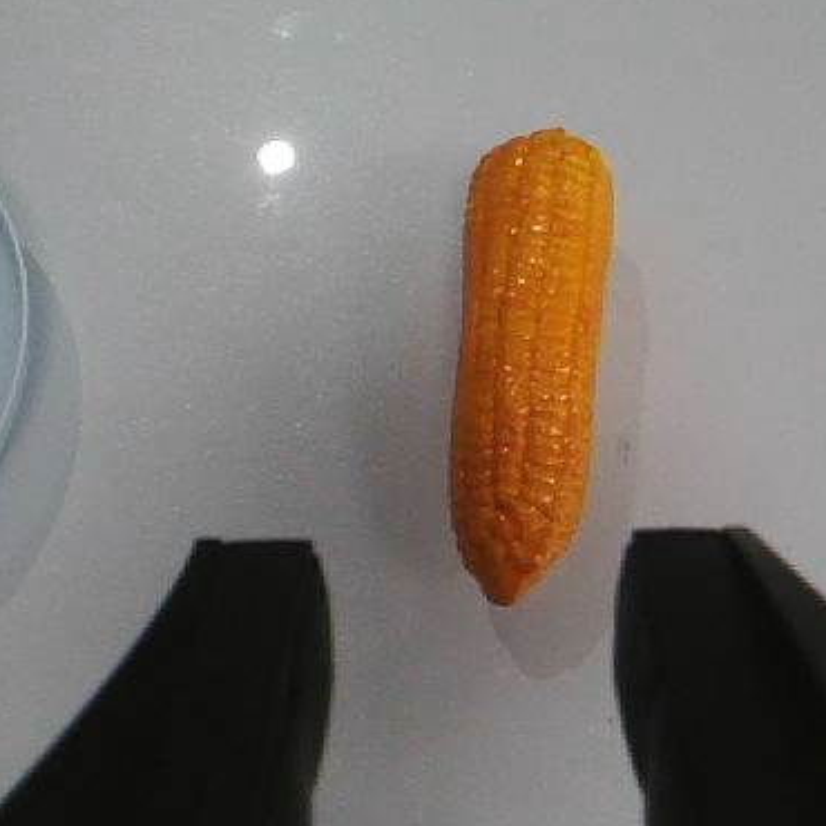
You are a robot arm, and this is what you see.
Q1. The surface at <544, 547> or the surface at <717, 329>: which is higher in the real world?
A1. the surface at <544, 547>

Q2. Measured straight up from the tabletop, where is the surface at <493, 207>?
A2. 4.3 centimetres

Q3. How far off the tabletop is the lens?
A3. 32.3 centimetres

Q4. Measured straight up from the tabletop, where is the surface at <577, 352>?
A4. 4.1 centimetres

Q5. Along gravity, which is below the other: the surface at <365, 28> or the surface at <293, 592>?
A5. the surface at <365, 28>

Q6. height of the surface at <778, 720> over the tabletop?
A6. 22.9 centimetres

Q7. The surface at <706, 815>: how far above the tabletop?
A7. 23.5 centimetres

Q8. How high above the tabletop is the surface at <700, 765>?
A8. 23.2 centimetres

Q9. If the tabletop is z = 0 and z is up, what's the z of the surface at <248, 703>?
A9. 23.2 centimetres

